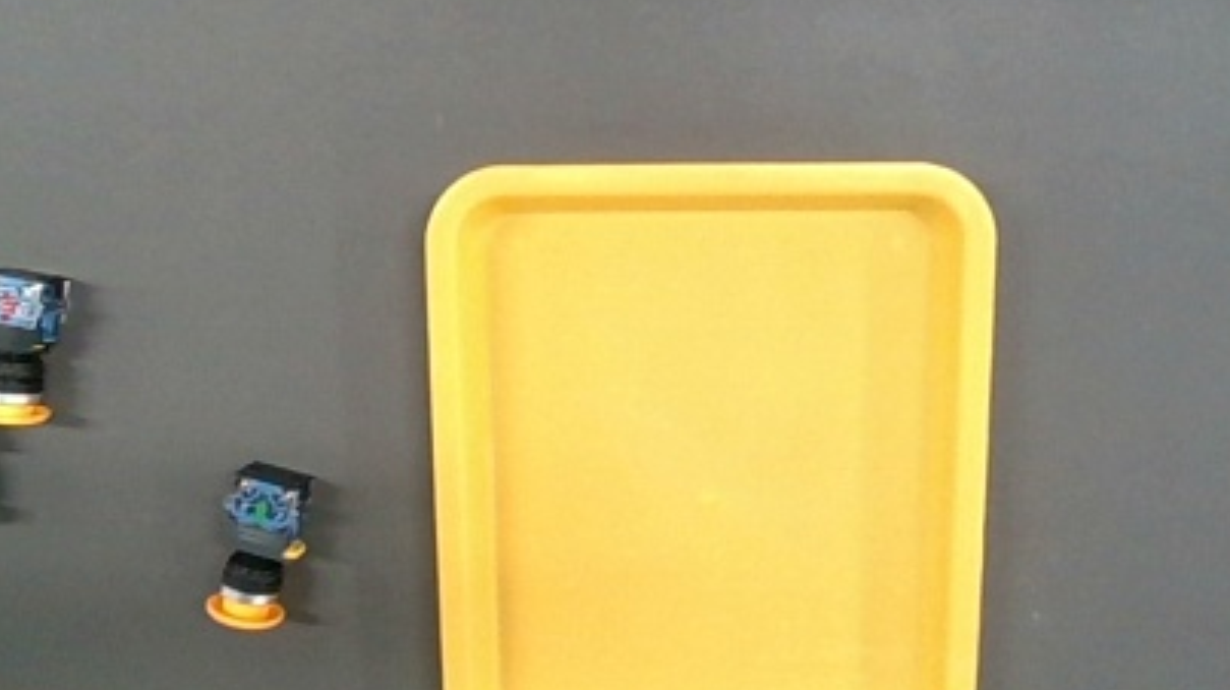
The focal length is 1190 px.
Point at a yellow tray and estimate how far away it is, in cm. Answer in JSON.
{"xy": [703, 499], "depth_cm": 60.1}
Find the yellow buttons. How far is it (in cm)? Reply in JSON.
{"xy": [10, 349], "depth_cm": 58.8}
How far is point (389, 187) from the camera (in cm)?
58.8
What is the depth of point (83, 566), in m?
0.632
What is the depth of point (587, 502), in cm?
60.5
